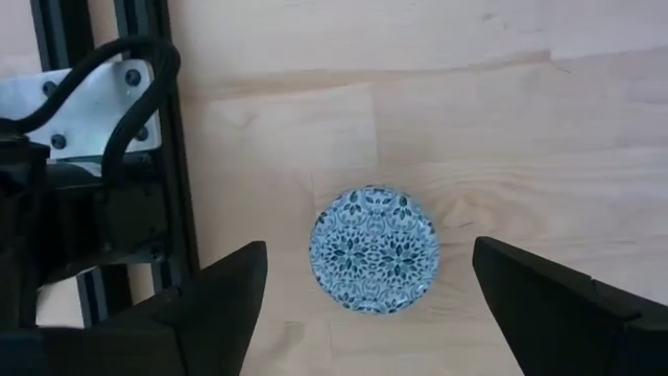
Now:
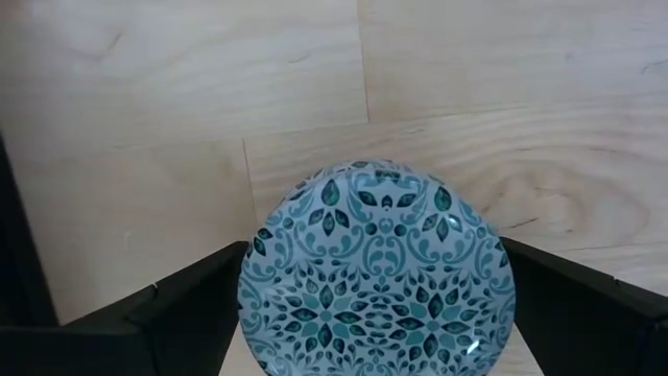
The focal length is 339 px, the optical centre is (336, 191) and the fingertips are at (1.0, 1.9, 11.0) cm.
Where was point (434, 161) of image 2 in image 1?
[412, 187]
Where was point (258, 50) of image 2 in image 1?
[321, 127]
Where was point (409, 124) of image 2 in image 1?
[399, 167]
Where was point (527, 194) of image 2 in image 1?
[467, 207]
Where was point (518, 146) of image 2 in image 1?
[461, 180]
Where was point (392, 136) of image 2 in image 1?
[390, 173]
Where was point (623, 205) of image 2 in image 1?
[524, 216]
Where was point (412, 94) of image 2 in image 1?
[401, 151]
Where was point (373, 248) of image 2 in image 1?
[371, 222]
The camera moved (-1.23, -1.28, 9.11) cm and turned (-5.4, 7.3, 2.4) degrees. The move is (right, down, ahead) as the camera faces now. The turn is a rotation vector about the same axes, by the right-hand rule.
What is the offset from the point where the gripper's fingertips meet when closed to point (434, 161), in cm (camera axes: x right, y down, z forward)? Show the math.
Same point in image 1: (412, 187)
Lens distortion: small
Without the rotation = (412, 187) rotated by (5.4, -7.3, -2.4) degrees = (367, 153)
Shift in x = 367 − 434 = -67 px
Pixels from centre = 367 − 336 = 31 px
Depth = (focal length × move right − pixels from centre × move ahead) ÷ shift = (339 × (-1.23) − 31 × 9.11) ÷ (-67) = (-416.97 − 282.41) ÷ (-67) = -699.38 ÷ (-67) = 10.4 cm
Right of the camera = (x − centre x) × depth ÷ focal length = (434 − 336) × 10.4 ÷ 339 = 3.0 cm
Down from the camera = (y − centre y) × depth ÷ focal length = (161 − 191) × 10.4 ÷ 339 = -0.9 cm
From the fingertips = (right, down, depth) − fingertips = (3.0, -0.9, 10.4) − (1.0, 1.9, 11.0) = (2.0, -2.8, -0.6) cm
Would closing now pinch that exact spot? no
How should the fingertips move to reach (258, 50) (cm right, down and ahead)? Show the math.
Same point in image 1: (321, 127)
Lens distortion: small
Without the rotation = (321, 127) rotated by (5.4, -7.3, -2.4) degrees = (273, 94)
Shift in y = 94 − 50 = 44 px
Pixels from centre = 94 − 191 = -97 px
Depth = (focal length × move down − pixels from centre × move ahead) ÷ shift = (339 × (-1.28) − (-97) × 9.11) ÷ 44 = (-433.92 − (-883.67)) ÷ 44 = 449.75 ÷ 44 = 10.2 cm
Right of the camera = (x − centre x) × depth ÷ focal length = (258 − 336) × 10.2 ÷ 339 = -2.3 cm
Down from the camera = (y − centre y) × depth ÷ focal length = (50 − 191) × 10.2 ÷ 339 = -4.2 cm
From the fingertips = (right, down, depth) − fingertips = (-2.3, -4.2, 10.2) − (1.0, 1.9, 11.0) = (-3.3, -6.1, -0.8) cm
Would closing now pinch that exact spot? no
